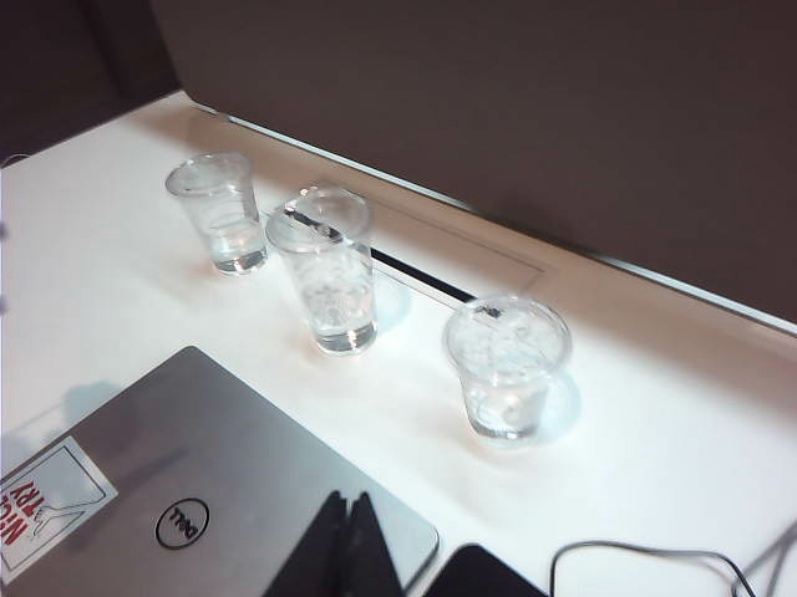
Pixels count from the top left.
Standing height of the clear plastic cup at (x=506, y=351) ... 11.0 cm.
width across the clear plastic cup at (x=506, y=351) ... 8.3 cm.
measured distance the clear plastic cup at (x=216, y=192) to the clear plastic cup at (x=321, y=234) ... 17.7 cm.
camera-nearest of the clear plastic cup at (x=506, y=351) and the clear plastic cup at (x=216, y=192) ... The clear plastic cup at (x=506, y=351).
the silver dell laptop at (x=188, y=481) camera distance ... 45.9 cm.
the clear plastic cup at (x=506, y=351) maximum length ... 11.8 cm.
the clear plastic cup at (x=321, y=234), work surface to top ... 15.0 cm.
